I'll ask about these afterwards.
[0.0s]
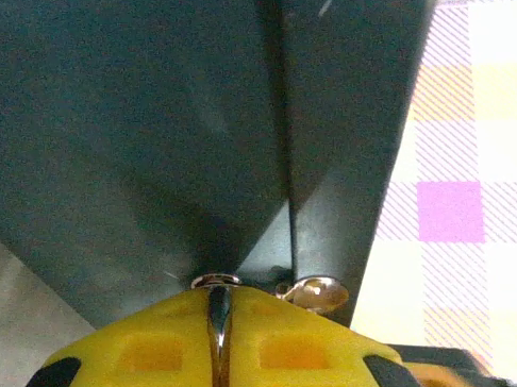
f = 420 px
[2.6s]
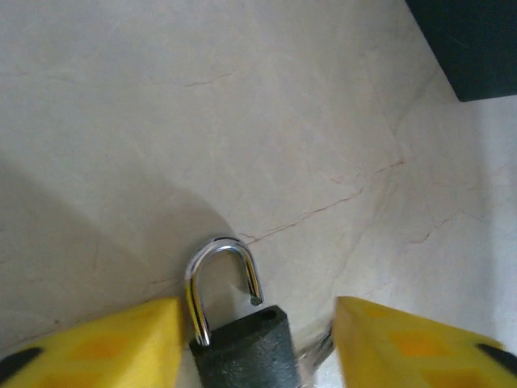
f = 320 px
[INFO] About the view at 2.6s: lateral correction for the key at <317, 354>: right 26 millimeters
